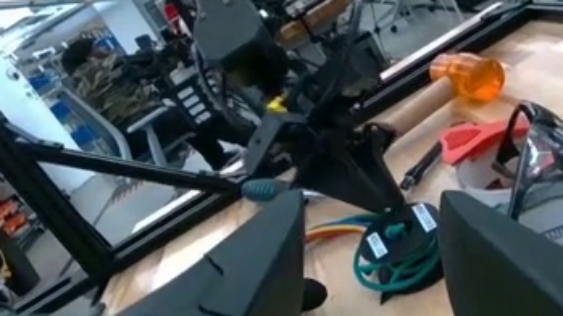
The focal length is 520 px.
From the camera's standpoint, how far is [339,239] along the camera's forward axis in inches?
19.99

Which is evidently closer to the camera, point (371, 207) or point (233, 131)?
point (371, 207)

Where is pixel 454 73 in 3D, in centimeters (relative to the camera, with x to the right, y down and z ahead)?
(20.4, -10.0, 59.7)

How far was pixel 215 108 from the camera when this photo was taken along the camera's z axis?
99.30 inches

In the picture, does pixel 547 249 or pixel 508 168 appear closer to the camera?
pixel 547 249

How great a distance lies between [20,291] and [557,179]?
13.405ft

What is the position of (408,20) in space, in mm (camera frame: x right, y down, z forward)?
(1101, -1188, 4373)

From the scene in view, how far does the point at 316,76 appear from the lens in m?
0.447

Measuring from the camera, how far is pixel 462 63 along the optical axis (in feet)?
1.931

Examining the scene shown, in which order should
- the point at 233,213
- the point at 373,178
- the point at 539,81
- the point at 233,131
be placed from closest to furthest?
the point at 373,178 < the point at 539,81 < the point at 233,213 < the point at 233,131

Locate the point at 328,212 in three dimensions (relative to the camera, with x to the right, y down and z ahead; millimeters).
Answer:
(52, 58, 573)

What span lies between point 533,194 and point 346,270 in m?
0.218

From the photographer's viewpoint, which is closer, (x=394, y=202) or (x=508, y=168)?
(x=508, y=168)

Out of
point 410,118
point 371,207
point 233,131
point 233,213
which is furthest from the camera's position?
point 233,131

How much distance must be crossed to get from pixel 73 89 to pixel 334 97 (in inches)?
99.21

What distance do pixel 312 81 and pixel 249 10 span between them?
0.266 feet

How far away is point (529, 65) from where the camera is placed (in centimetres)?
59.6

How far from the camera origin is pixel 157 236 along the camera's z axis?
0.794m

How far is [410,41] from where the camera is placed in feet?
12.522

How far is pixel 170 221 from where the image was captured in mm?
813

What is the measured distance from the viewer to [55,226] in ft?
2.509

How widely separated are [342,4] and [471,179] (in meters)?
1.903

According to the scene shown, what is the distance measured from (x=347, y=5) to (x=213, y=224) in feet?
5.393
